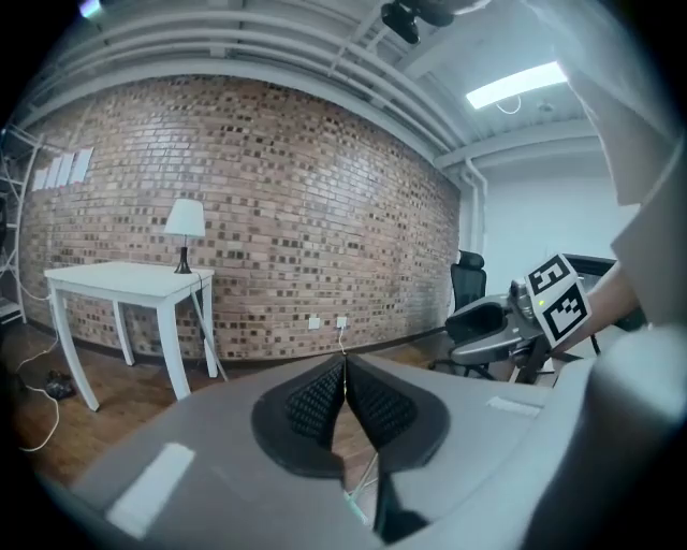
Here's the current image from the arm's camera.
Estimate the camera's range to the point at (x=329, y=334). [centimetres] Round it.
~137cm

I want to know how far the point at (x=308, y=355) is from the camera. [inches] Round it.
~51in

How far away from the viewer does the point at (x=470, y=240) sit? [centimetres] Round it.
~201cm

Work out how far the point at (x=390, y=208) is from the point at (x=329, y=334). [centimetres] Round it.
~135cm

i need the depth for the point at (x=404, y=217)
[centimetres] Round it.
~164cm

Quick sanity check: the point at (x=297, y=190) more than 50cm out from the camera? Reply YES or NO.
YES

